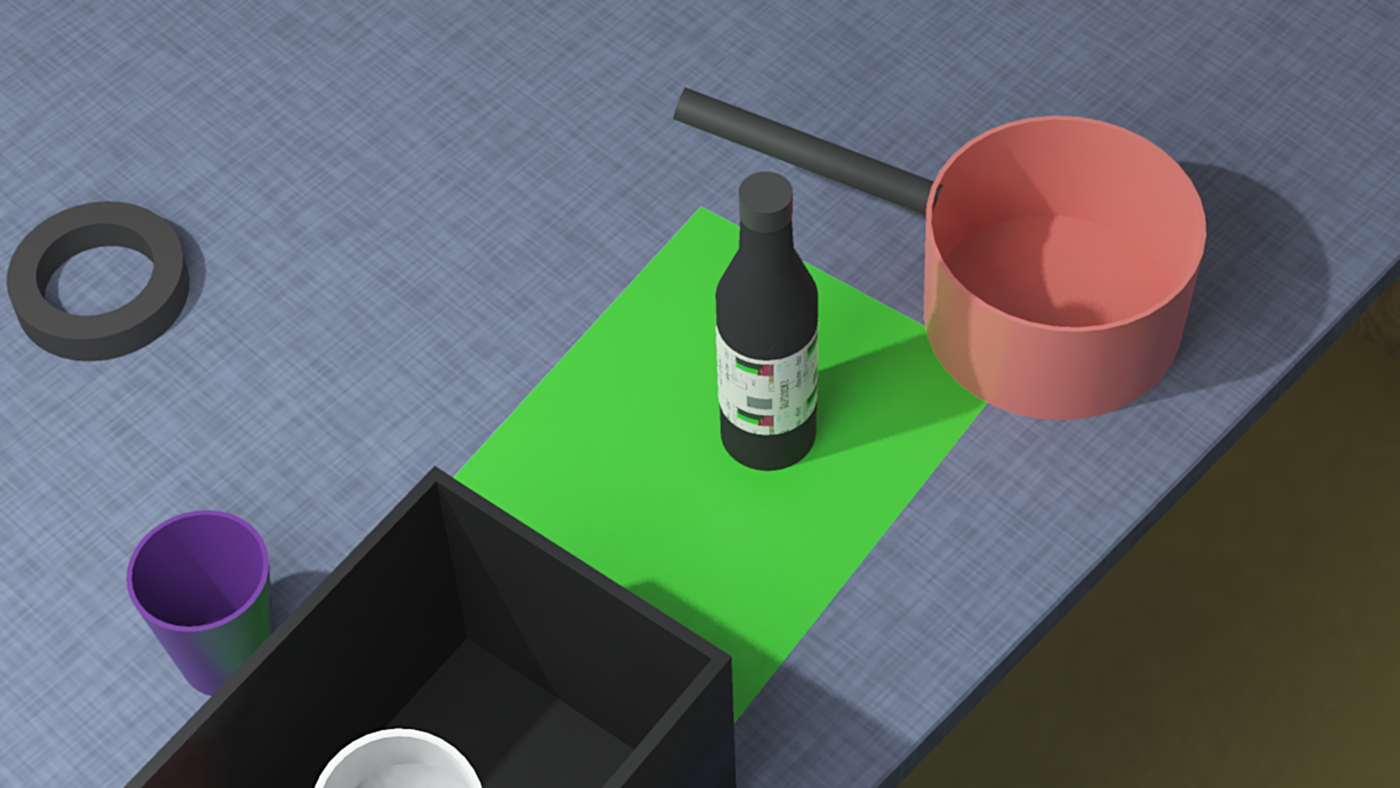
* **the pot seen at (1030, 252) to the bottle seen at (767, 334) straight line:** 0.27 m
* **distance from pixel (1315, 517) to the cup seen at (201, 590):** 1.15 m
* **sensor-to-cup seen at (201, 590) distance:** 1.51 m
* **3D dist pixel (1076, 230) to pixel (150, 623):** 0.65 m
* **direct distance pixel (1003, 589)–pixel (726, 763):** 0.23 m
